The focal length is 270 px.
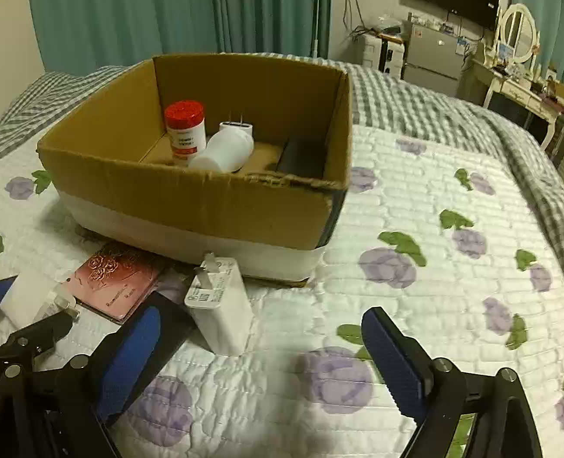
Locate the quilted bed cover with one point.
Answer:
(435,266)

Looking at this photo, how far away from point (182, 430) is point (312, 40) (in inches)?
92.59

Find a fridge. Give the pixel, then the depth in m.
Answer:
[431,54], 1.258 m

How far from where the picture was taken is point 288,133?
0.981 feet

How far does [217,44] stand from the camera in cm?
185.1

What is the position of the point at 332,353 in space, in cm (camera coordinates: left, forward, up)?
(-3.2, 14.9, -7.5)

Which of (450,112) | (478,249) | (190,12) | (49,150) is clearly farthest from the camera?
(190,12)

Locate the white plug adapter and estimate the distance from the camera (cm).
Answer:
(219, 305), 13.0 cm

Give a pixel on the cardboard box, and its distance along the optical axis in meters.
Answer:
(184, 197), 0.131 meters

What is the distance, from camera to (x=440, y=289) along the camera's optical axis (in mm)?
192

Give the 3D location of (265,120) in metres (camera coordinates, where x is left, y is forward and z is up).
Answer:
(0.018, 0.291, 0.124)

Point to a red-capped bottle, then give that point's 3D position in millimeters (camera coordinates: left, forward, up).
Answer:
(186, 132), at (84, 219, 87)

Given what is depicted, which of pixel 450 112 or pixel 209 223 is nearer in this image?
pixel 209 223

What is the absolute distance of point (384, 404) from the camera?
5.07 inches

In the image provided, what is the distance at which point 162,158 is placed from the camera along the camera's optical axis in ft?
0.931

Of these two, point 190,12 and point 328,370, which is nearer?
point 328,370

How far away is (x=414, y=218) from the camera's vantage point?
0.816 feet

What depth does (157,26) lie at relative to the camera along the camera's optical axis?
1112mm

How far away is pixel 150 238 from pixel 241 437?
0.139m

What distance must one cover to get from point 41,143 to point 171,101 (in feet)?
0.594

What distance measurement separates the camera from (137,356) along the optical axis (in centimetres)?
8.0

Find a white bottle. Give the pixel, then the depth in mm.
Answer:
(225,151), 231 mm

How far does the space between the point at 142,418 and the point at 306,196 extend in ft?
0.516
